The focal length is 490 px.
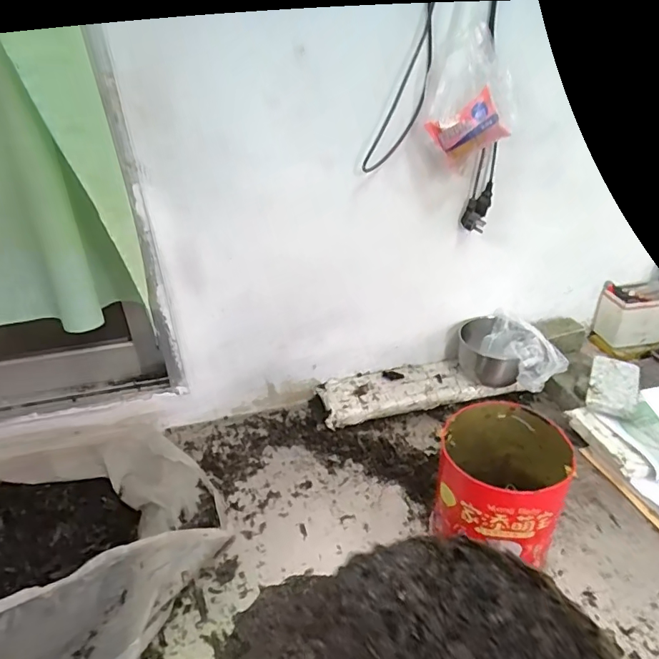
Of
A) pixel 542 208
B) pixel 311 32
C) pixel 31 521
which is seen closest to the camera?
pixel 311 32

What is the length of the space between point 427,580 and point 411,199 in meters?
0.71

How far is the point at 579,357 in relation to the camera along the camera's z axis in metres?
1.03

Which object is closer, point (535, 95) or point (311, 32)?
point (311, 32)

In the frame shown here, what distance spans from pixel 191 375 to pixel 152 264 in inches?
9.07

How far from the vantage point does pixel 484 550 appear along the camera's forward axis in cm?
24.8

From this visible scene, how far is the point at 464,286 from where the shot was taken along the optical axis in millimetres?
976

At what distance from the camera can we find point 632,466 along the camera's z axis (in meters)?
0.79

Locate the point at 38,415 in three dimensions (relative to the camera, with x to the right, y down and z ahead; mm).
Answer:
(-529, 157, 882)

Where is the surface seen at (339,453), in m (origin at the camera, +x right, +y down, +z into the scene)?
(0.017, 0.223, 0.872)

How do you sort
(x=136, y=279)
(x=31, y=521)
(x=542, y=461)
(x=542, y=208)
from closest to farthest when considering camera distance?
1. (x=542, y=461)
2. (x=136, y=279)
3. (x=31, y=521)
4. (x=542, y=208)

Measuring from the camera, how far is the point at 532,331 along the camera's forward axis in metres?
0.96

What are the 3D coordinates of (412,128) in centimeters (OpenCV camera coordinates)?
(13.7, -33.2, 80.0)

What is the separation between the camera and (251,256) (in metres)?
0.91

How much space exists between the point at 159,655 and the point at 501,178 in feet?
2.95

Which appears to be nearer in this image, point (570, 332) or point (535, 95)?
point (535, 95)

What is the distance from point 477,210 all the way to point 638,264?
17.13 inches

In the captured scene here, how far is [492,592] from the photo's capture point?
0.777ft

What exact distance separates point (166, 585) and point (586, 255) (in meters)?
0.97

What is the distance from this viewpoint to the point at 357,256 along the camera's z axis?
93.8cm

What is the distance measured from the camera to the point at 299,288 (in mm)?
952

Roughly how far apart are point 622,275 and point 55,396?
1194mm

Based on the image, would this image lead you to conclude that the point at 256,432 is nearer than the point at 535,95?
No
